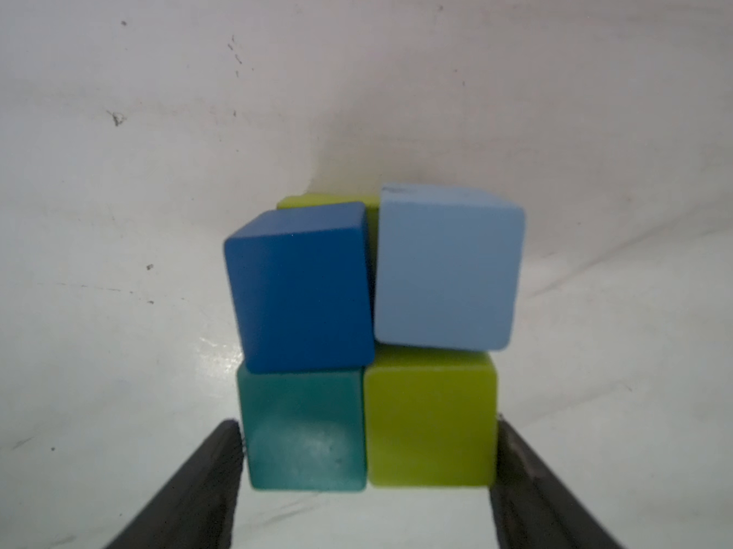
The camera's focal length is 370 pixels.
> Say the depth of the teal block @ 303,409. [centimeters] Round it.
8 cm.
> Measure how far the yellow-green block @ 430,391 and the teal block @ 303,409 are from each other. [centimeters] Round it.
3 cm.
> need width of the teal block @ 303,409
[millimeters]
29 mm.
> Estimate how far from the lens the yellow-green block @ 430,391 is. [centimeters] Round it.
8 cm.
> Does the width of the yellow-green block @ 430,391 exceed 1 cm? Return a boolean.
True
